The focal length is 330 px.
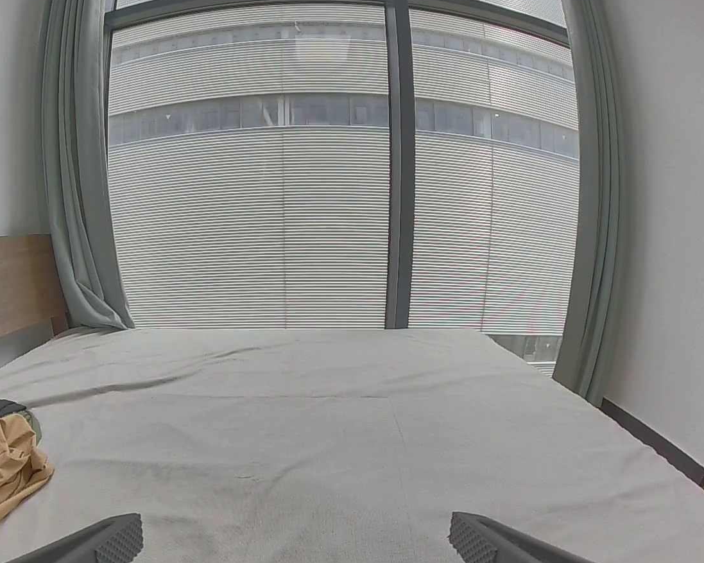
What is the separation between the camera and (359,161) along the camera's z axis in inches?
60.81

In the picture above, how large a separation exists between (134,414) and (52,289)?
1.095m

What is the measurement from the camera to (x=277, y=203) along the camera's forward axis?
1482 mm

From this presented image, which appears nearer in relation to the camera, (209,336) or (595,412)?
(595,412)

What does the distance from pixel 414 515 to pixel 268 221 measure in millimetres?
1324

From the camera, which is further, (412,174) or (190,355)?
(412,174)

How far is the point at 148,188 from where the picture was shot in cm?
136.0

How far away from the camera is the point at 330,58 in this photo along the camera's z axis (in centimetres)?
148.2

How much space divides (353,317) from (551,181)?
3.924ft

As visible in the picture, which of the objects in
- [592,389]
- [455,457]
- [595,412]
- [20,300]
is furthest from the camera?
[592,389]

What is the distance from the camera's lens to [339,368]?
959 millimetres

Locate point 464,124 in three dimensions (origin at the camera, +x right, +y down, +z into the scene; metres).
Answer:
(0.527, -0.733, 1.504)

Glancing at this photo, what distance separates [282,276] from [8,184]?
132.0 cm

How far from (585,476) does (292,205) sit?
1405 millimetres

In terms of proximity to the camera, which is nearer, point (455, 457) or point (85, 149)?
point (455, 457)

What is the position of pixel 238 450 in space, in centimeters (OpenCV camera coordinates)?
(-19.8, 29.8, 51.6)

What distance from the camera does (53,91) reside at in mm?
1082

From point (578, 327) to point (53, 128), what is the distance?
8.643 ft

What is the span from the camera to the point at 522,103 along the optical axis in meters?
1.528

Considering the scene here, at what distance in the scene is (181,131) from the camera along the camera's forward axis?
54.21 inches

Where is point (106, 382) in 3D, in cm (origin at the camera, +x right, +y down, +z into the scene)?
(-67.4, 25.8, 73.1)

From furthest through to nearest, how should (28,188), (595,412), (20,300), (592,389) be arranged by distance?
(592,389) → (28,188) → (20,300) → (595,412)

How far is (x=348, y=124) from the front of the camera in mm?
1521
